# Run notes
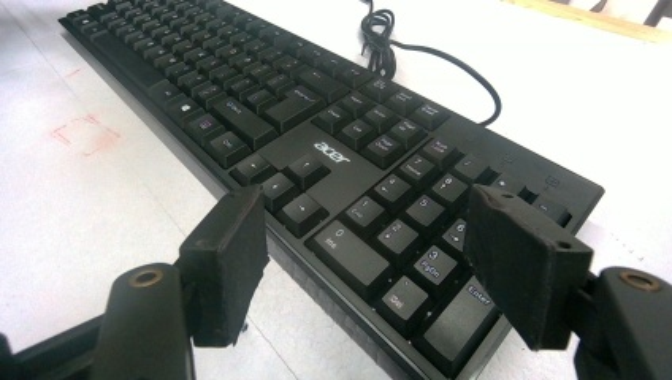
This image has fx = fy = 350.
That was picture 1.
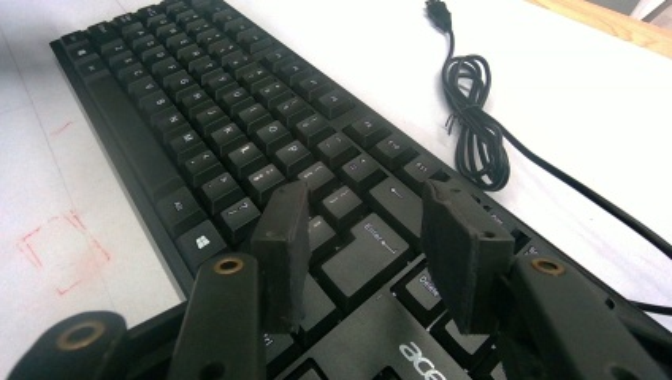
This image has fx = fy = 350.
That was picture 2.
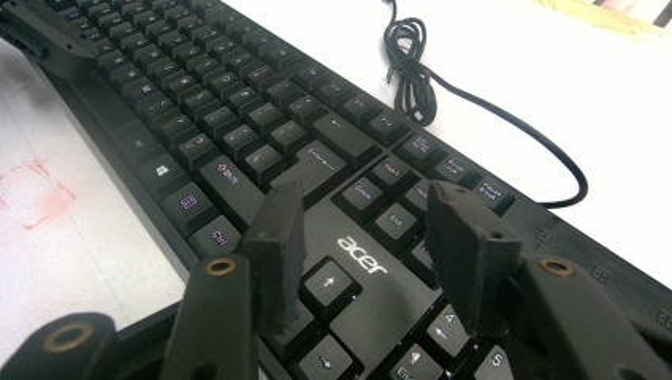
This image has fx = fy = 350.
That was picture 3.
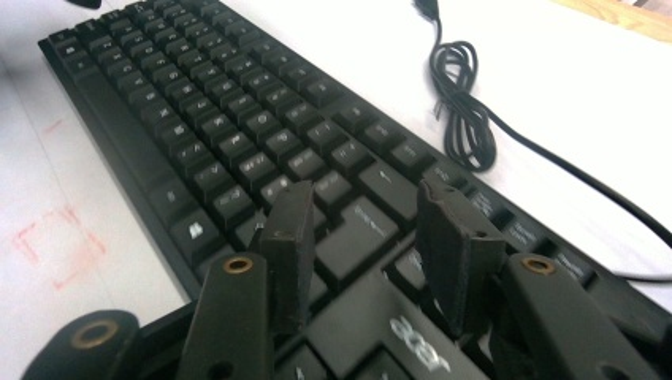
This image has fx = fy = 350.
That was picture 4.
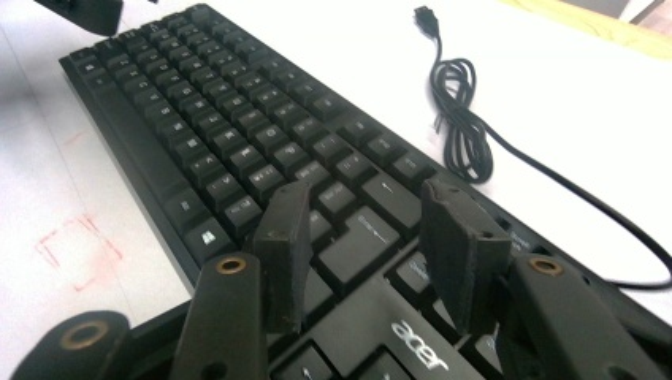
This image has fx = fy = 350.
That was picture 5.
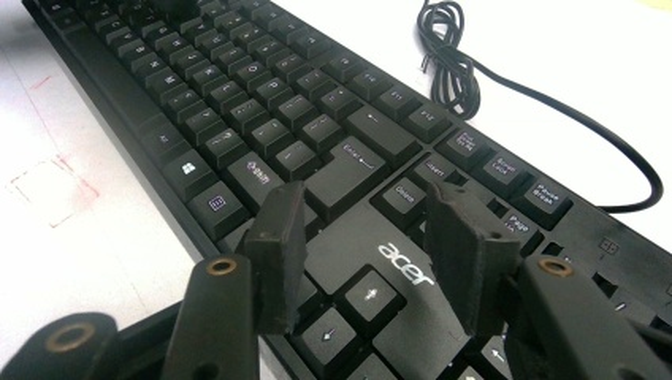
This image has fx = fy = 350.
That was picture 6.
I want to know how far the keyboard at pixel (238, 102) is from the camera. approx. 6.8 inches
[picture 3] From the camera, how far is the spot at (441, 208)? approx. 3.6 inches
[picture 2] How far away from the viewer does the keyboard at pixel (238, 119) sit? approx. 7.4 inches
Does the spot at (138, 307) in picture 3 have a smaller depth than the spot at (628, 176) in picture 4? yes
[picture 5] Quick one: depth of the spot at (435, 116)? approx. 9.1 inches
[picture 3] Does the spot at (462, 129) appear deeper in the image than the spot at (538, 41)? no
